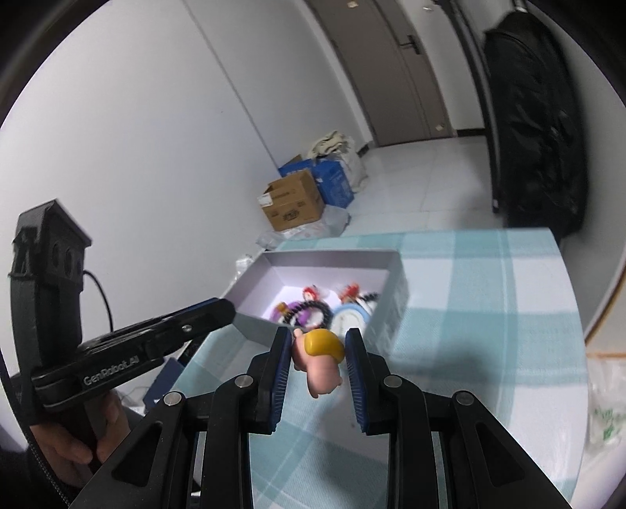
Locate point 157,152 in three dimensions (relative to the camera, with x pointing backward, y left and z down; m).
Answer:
(-0.746, 0.672, -0.494)

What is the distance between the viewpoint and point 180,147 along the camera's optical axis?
0.827 meters

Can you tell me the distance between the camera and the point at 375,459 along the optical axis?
0.427 feet

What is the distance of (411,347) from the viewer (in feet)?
0.630

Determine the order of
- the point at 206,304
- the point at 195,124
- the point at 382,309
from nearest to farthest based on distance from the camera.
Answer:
1. the point at 206,304
2. the point at 382,309
3. the point at 195,124

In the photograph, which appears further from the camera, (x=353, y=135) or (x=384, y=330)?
(x=353, y=135)

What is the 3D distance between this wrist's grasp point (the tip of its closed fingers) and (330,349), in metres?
0.022

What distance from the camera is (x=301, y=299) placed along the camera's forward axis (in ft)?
0.982

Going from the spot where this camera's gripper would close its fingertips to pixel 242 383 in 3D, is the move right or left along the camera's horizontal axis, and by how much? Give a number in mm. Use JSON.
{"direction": "left", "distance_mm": 28}

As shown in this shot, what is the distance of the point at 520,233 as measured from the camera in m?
0.216

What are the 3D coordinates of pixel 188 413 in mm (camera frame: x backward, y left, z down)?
(-62, 44, 48)

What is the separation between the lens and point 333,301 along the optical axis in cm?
27.4

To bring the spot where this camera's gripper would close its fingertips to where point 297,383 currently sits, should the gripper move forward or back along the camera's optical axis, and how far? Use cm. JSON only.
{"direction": "forward", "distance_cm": 8.2}

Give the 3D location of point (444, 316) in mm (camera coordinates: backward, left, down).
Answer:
(-199, -115, 41)

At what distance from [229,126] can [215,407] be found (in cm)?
130.3

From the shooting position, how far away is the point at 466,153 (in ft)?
4.631

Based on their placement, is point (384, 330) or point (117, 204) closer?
point (384, 330)

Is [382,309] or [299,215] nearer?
[382,309]

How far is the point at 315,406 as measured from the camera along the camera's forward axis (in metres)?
0.184

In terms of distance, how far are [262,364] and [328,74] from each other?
8.022ft

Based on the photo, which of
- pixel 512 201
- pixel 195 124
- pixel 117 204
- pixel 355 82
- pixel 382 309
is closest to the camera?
pixel 382 309

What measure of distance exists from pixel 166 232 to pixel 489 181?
163.1cm

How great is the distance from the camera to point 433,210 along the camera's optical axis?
1.053 metres

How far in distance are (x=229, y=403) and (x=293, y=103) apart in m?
1.781

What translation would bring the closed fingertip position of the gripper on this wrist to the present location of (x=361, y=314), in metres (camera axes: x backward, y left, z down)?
(-0.093, -0.038, 0.004)

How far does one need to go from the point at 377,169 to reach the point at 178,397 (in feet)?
6.422

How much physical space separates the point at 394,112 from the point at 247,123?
1.570 metres
